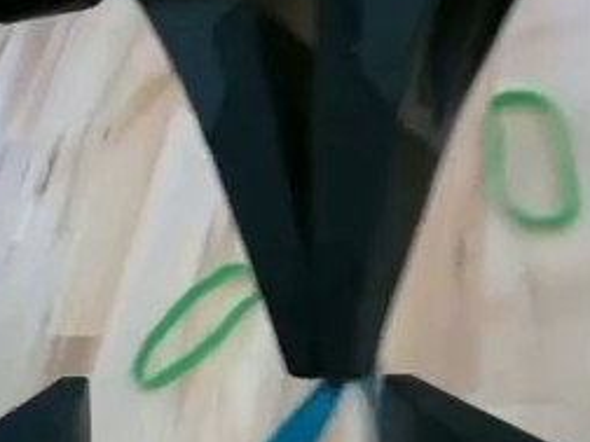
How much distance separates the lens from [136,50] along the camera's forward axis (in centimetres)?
49.7

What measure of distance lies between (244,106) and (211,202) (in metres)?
0.289

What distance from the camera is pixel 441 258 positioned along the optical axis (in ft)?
1.074

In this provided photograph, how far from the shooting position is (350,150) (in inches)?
3.94

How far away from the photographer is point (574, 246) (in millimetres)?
311

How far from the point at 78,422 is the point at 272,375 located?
0.234 meters

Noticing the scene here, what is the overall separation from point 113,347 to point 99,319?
21 mm

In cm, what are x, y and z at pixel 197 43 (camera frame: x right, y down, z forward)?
(-1.4, -2.5, 10.7)

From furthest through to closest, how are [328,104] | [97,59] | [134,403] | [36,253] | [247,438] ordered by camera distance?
[97,59] > [36,253] > [134,403] > [247,438] > [328,104]

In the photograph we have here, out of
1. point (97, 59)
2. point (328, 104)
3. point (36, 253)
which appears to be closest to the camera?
point (328, 104)

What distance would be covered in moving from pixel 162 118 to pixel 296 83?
13.54 inches

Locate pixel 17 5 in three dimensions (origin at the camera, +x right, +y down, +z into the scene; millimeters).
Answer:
(-62, -48, 165)

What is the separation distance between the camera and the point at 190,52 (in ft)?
0.351

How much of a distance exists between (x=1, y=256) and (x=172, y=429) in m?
0.175

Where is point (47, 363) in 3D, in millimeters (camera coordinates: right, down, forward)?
(-125, 72, 366)

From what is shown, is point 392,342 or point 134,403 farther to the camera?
point 134,403

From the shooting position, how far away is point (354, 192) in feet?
0.330

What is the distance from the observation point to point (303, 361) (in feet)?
0.345

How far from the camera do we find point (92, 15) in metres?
0.542

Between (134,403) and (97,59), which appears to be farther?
(97,59)

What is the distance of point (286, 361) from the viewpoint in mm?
106

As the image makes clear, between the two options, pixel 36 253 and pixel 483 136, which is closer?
pixel 483 136

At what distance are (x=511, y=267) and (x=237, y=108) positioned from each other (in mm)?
231
